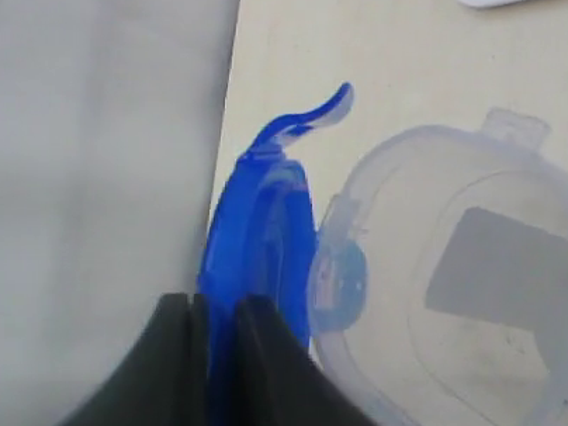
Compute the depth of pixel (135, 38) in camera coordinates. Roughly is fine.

20 in

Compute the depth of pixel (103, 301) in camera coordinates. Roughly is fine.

20 in

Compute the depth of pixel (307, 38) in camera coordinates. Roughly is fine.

19 in

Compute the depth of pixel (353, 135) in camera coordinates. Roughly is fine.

17 in

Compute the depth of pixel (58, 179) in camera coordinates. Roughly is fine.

19 in

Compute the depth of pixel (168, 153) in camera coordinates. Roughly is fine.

21 in

